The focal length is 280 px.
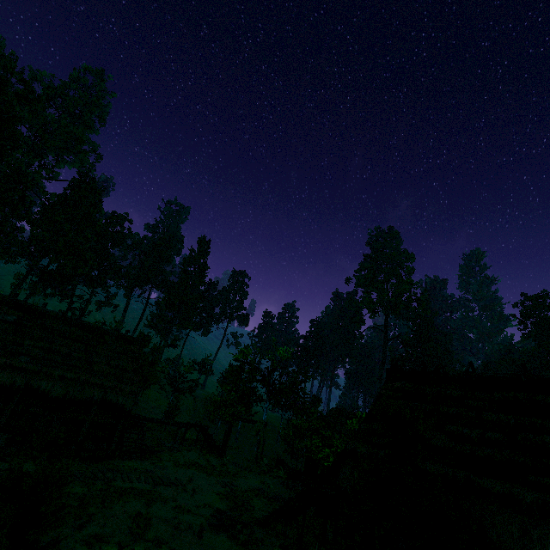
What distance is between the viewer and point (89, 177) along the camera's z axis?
44.2 metres

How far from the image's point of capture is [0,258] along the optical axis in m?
34.7

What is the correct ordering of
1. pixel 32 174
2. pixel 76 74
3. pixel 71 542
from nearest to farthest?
pixel 71 542 → pixel 32 174 → pixel 76 74

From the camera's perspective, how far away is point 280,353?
39.8 meters

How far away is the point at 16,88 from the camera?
3856 centimetres

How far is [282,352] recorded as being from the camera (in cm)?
3978

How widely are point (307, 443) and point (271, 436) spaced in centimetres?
2873

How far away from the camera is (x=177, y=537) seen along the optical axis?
10359 mm

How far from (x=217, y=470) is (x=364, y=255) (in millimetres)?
59185

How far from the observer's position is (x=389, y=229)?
2908 inches

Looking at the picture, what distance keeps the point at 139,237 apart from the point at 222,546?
206 feet

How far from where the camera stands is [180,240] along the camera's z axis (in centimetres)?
6881

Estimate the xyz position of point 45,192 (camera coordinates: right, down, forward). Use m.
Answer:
(-47.02, -16.79, 56.25)

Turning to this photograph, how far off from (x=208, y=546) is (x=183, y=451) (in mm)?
13432

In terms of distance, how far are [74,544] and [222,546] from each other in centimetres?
495

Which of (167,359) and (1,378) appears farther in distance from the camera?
(167,359)

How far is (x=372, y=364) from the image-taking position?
7094 cm

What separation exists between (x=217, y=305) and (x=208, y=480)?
50.5 metres

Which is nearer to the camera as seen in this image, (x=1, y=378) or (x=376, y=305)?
(x=1, y=378)

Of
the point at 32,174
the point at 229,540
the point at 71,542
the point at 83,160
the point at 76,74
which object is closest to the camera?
the point at 71,542

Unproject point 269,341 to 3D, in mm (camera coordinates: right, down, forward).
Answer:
(-1494, 17816, 73562)

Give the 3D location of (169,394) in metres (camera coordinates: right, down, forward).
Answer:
(-18.43, 20.84, 48.16)

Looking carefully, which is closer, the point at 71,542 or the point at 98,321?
the point at 71,542
